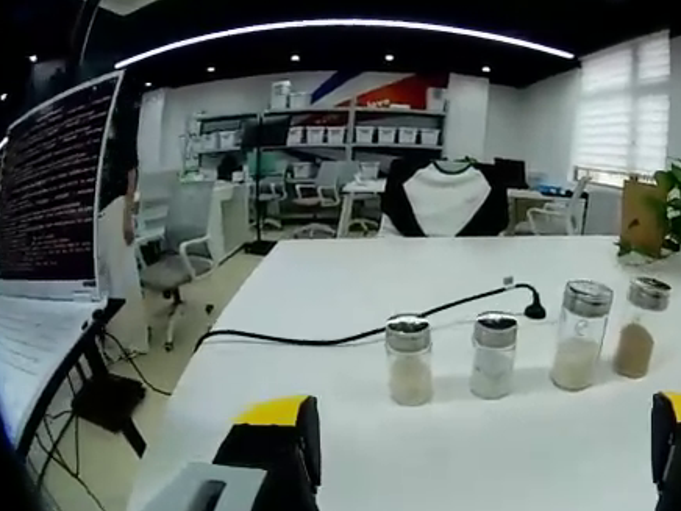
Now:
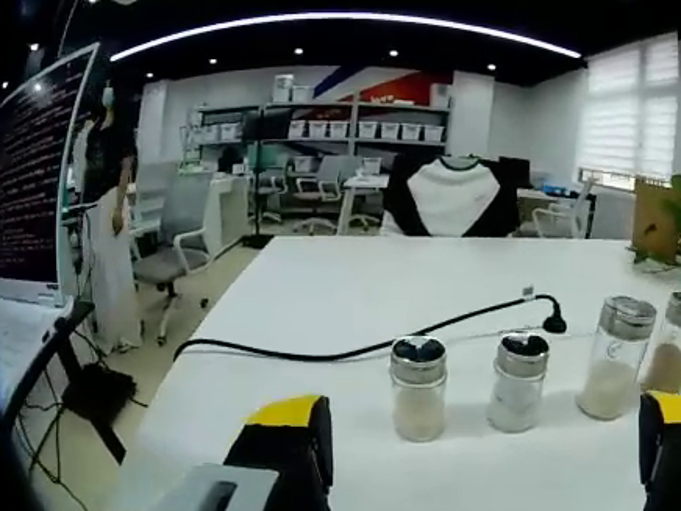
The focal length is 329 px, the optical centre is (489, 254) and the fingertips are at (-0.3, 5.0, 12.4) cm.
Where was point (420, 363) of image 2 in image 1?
[410, 333]
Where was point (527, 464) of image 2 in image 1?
[501, 425]
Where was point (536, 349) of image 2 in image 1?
[506, 324]
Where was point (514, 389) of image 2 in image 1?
[489, 359]
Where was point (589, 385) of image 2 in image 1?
[557, 358]
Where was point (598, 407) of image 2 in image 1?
[568, 378]
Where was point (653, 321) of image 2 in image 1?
[610, 300]
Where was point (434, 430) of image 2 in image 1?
[424, 395]
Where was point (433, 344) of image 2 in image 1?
[421, 321]
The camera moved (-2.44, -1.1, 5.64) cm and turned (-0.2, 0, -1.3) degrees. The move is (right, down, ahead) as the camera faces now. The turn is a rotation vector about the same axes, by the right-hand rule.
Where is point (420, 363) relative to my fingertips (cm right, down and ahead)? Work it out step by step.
Match in image 1: (410, 333)
Lens distortion: small
Without the rotation = (410, 333) rotated by (0.2, 0, 1.3) degrees = (408, 330)
Shift in y = 330 - 363 = -33 px
Pixels from centre = 330 - 254 = 76 px
Depth = (focal length × move down - pixels from centre × move ahead) / shift = (329 × (-1.1) - 76 × 5.64) / (-33) = (-361.9 - 428.64) / (-33) = -790.54 / (-33) = 24.0 cm
Right of the camera ≈ -5.3 cm
Down from the camera ≈ 8.4 cm
Offset = (right, down, depth) - fingertips = (-5.3, 8.4, 24.0) - (-0.3, 5.0, 12.4) = (-5.0, 3.4, 11.6) cm
Would closing now pinch that exact spot? no
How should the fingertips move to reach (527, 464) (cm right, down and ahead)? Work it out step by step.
Match in image 1: (501, 425)
Lens distortion: too large to triangulate
Depth ≈ 23.7 cm
Right of the camera ≈ 3.2 cm
Down from the camera ≈ 17.9 cm
Offset = (right, down, depth) - fingertips = (3.2, 17.9, 23.7) - (-0.3, 5.0, 12.4) = (3.5, 12.9, 11.3) cm
Would closing now pinch that exact spot? no
